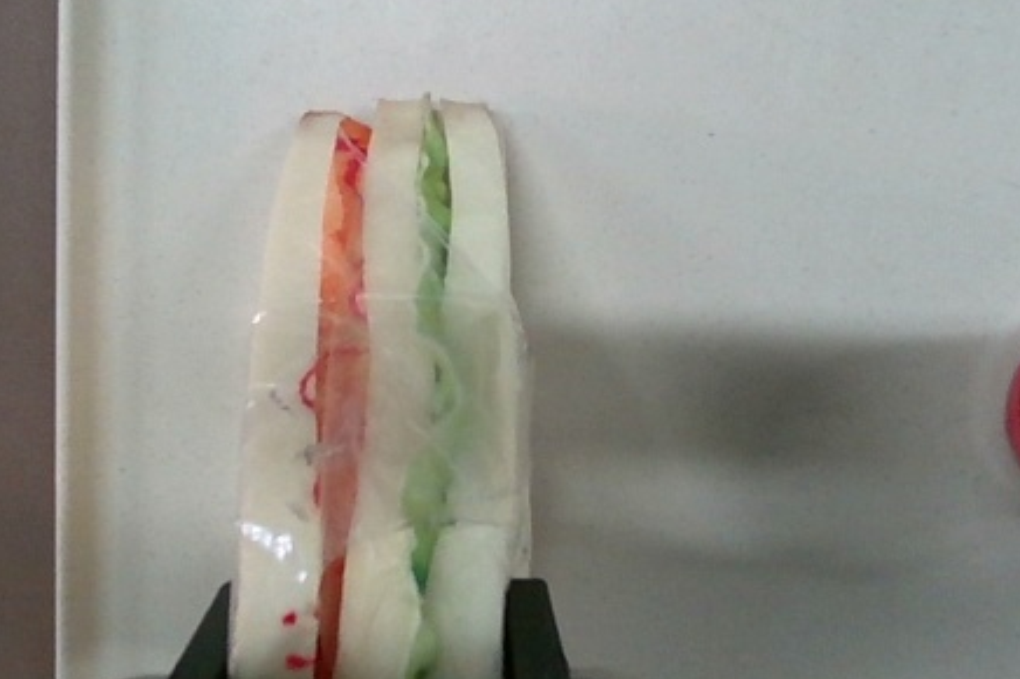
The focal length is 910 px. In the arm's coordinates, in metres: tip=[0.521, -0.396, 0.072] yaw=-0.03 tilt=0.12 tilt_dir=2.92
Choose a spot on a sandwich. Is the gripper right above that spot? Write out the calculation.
Sandwich: pixel (389, 490)
Going straight down, the gripper lands at: (374, 582)
Offset right in the image: about 0.006 m
Offset up in the image: about 0.023 m
Image right, in the arm's axes = (cos(yaw), sin(yaw)) = (cos(-0.03), sin(-0.03)) = (1.000, -0.030)
Image up, in the arm's axes = (-sin(yaw), cos(yaw)) = (0.030, 1.000)
Move = offset right * image right + offset up * image up = 0.006 * (1.000, -0.030) + 0.023 * (0.030, 1.000) = (0.007, 0.023) m
Goal = tip + move = (0.521, -0.396) + (0.007, 0.023) = (0.528, -0.373) m
Length of the move = sqrt(0.007^2 + 0.023^2) = 0.024 m
Lined up (within 0.02 m)? 0.024 >= 0.02, so no
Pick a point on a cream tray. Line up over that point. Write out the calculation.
Cream tray: pixel (740, 69)
Going straight down, the gripper lands at: (374, 582)
Offset right in the image: about 0.076 m
Offset up in the image: about 0.095 m
Image right, in the arm's axes = (cos(yaw), sin(yaw)) = (cos(-0.03), sin(-0.03)) = (1.000, -0.030)
Image up, in the arm's axes = (-sin(yaw), cos(yaw)) = (0.030, 1.000)
Move = offset right * image right + offset up * image up = 0.076 * (1.000, -0.030) + 0.095 * (0.030, 1.000) = (0.079, 0.093) m
Goal = tip + move = (0.521, -0.396) + (0.079, 0.093) = (0.600, -0.303) m
Length of the move = sqrt(0.079^2 + 0.093^2) = 0.122 m
Lined up before moving (within 0.02 m)? 0.122 >= 0.02, so no
